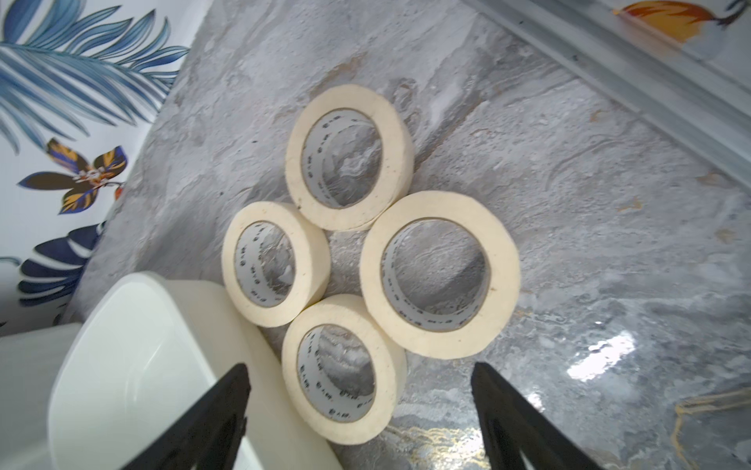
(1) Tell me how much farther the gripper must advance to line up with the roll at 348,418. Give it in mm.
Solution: 76 millimeters
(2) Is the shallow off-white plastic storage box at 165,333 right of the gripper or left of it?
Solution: left
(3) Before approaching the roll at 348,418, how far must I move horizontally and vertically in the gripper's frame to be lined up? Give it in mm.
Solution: 15 millimeters to the left, then 154 millimeters down
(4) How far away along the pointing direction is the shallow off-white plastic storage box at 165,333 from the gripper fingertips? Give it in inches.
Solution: 8.1 inches
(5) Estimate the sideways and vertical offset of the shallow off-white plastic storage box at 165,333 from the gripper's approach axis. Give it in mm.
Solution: 281 millimeters to the left, then 199 millimeters down
